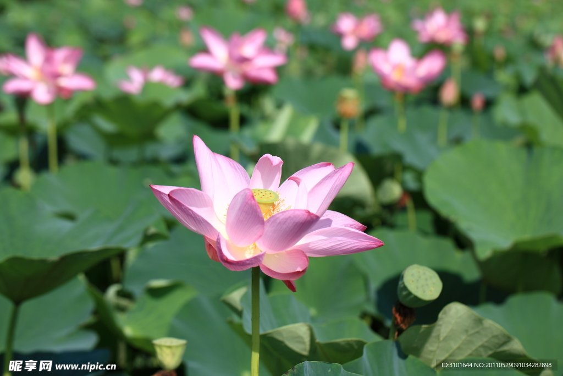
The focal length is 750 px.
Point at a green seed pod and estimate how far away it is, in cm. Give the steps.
Pixel: (418, 286)
Edge pixels: (398, 298), (437, 275)
Span in the image = √((437 - 398)² + (298 - 275)²) = 45 px
Actual span ≈ 5.0 cm
Depth = focal length · actual span / span in the image = 750 · 5.0 / 45 = 83.3 cm
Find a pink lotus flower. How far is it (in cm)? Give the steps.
Pixel: (265, 213)
Edge pixels: (153, 190), (382, 242)
Span in the image = √((382 - 153)² + (242 - 190)²) = 235 px
Actual span ≈ 24.2 cm
Depth = focal length · actual span / span in the image = 750 · 24.2 / 235 = 77.2 cm
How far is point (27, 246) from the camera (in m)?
1.120
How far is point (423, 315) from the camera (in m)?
1.237
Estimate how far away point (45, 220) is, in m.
1.194
